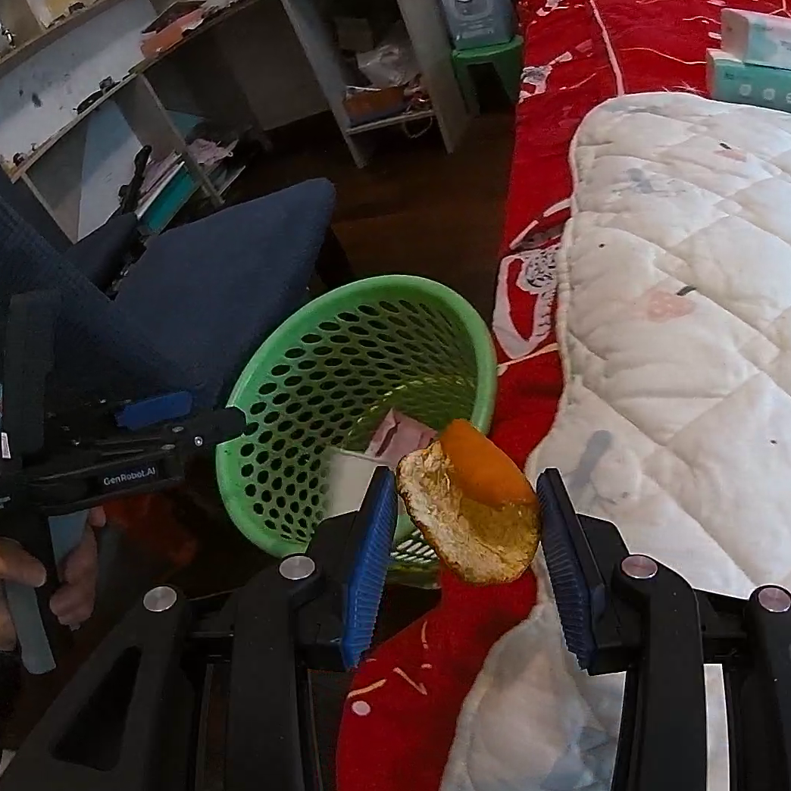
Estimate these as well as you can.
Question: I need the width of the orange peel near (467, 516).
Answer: Roughly 0.029m.

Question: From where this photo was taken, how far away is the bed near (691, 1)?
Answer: Roughly 0.659m.

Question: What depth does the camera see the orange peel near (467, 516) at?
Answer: Roughly 0.110m.

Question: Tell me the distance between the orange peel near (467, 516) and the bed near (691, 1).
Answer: Roughly 1.072m.

